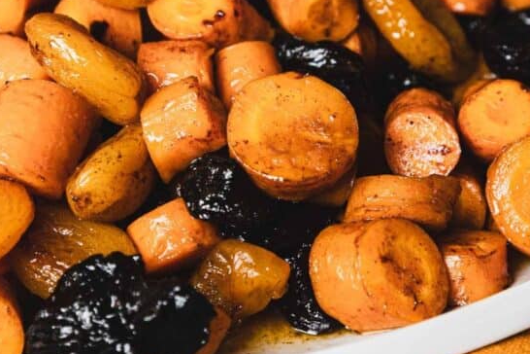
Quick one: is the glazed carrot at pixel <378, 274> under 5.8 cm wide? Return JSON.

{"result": true}

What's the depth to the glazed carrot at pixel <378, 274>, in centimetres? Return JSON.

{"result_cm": 35}

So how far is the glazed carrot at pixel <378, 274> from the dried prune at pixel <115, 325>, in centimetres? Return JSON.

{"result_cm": 6}

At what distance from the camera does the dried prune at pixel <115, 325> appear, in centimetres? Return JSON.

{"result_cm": 35}

